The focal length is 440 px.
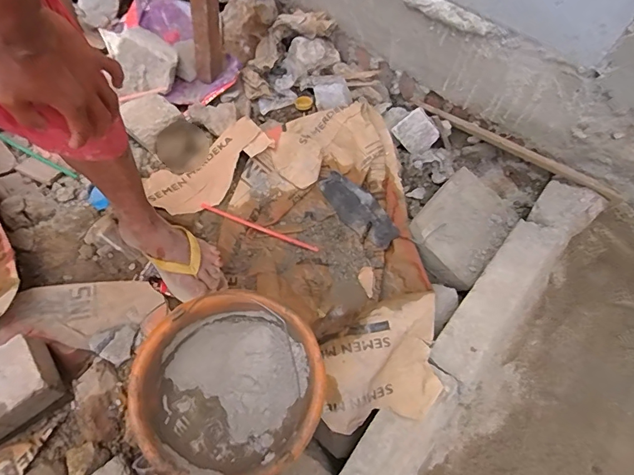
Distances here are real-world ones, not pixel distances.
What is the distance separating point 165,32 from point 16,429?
90.9cm

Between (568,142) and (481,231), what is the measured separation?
9.86 inches

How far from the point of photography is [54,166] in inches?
37.33

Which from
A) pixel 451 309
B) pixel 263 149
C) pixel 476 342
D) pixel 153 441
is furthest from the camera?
pixel 263 149

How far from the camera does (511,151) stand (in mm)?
954

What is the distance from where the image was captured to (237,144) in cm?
92.5

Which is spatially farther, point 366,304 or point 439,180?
point 439,180

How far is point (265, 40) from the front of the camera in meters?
1.093

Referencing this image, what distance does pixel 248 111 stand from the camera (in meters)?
1.024

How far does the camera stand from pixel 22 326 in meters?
0.756

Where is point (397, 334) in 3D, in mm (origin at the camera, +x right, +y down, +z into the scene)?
(139, 168, 757)

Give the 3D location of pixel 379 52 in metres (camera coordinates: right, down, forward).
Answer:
(0.146, -0.433, 1.017)

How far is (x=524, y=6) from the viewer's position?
75.5 centimetres

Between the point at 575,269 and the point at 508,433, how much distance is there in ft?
1.267

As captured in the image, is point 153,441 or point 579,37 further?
point 579,37

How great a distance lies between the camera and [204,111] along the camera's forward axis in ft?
3.153

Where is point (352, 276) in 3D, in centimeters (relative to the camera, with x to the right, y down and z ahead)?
(7.0, 7.7, 86.6)

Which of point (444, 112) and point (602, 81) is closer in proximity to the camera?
point (602, 81)

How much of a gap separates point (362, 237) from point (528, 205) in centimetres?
40.3

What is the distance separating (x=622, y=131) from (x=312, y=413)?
0.747m

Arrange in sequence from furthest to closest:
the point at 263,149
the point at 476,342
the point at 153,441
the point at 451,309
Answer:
1. the point at 263,149
2. the point at 451,309
3. the point at 476,342
4. the point at 153,441

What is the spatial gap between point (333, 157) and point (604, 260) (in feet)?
2.111

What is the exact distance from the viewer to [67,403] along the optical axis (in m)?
0.726
